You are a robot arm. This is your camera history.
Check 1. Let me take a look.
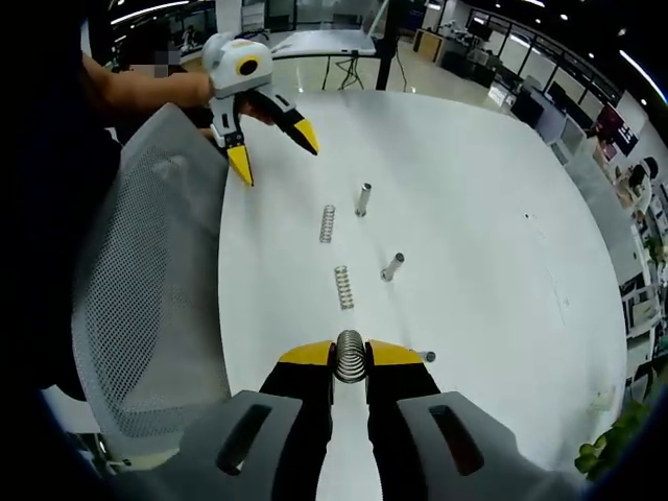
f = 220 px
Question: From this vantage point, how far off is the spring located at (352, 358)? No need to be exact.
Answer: Somewhere near 10 centimetres.

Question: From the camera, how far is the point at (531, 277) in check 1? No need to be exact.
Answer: Depth: 29 centimetres.

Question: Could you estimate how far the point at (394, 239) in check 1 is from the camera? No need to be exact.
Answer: It's roughly 30 centimetres from the lens.

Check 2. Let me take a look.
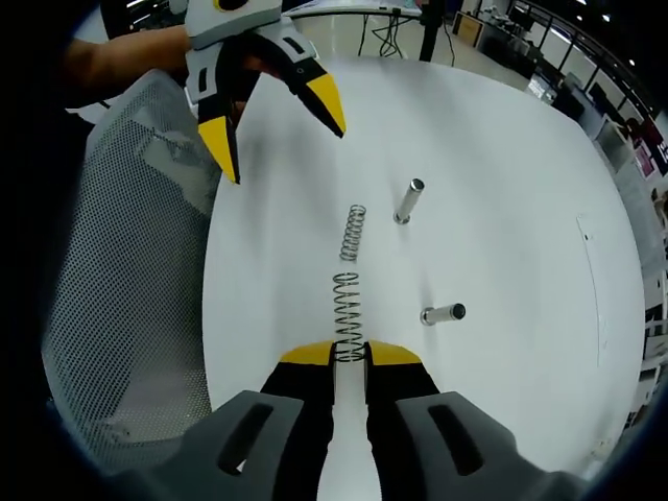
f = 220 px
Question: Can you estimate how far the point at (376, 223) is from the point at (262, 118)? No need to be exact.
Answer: Best guess: 24 centimetres.

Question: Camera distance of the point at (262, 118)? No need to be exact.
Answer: Depth: 28 centimetres.

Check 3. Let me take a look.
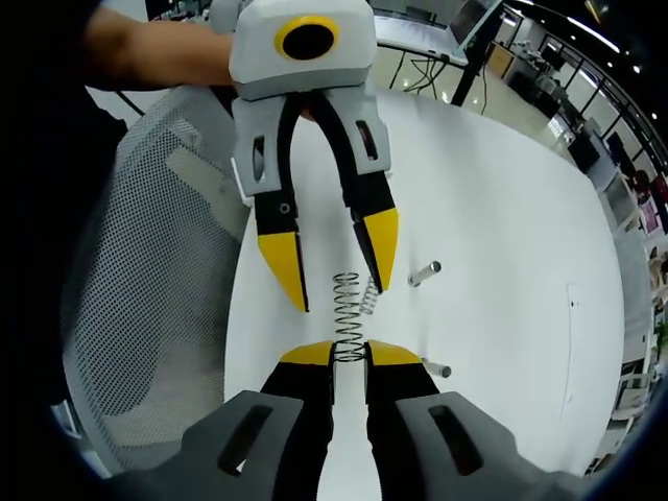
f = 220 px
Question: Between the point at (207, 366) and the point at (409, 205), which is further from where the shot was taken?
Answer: The point at (409, 205) is the more distant one.

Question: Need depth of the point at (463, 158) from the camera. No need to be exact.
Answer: 34 centimetres.

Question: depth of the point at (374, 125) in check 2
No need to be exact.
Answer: I'd say 27 centimetres.

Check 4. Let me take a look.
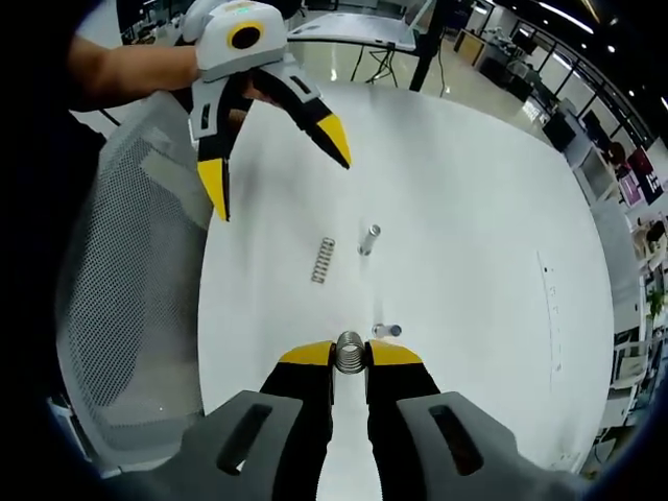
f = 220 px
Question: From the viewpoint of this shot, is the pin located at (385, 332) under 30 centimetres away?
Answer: yes

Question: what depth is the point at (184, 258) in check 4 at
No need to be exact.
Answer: The camera is 25 centimetres from the point at (184, 258) in check 4.

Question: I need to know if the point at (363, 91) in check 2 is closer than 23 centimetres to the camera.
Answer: no

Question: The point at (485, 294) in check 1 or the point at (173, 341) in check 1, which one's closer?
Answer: Going with the point at (173, 341) in check 1.

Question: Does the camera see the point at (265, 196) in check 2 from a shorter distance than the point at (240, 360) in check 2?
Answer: no

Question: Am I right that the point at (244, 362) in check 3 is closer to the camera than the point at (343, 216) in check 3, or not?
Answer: yes

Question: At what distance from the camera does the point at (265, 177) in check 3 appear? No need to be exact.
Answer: It's 11 centimetres away.

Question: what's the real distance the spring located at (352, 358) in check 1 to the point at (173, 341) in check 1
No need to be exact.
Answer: Around 22 centimetres, point to point.

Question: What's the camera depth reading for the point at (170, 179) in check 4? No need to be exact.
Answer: Roughly 23 centimetres.

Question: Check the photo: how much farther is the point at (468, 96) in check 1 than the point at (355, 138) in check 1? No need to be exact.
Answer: Roughly 218 centimetres.

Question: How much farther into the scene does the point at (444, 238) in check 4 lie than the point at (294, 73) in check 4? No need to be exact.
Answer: Looks like 15 centimetres.

